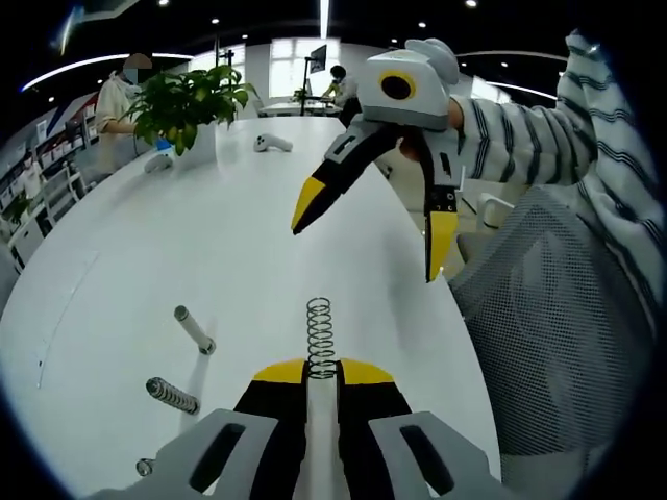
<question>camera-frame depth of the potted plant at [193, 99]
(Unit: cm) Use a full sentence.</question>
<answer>The potted plant at [193, 99] is at a depth of 36.8 cm.</answer>
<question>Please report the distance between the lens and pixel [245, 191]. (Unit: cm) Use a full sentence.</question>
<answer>The camera is separated from pixel [245, 191] by 39.5 cm.</answer>
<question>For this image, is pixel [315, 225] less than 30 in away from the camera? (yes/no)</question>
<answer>yes</answer>
